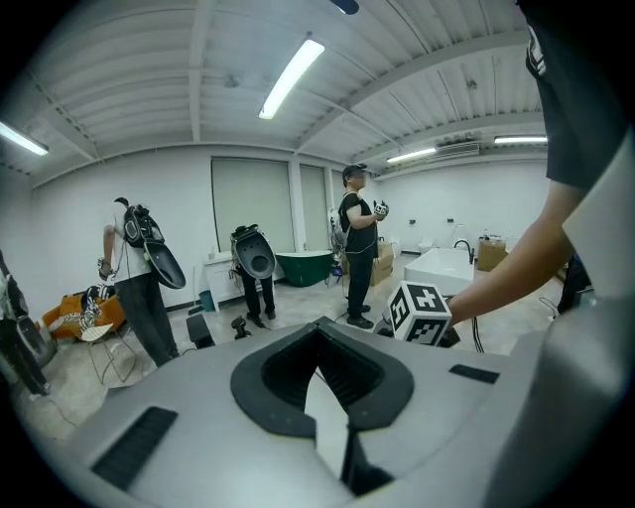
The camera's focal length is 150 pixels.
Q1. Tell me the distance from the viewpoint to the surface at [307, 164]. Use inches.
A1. 124.2

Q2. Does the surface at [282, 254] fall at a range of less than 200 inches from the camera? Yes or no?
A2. Yes.

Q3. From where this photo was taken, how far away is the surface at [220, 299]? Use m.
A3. 1.991

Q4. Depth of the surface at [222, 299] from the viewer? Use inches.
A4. 79.4

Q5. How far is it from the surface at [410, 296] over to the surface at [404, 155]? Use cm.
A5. 379.5

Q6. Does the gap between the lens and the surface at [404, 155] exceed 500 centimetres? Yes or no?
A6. No.

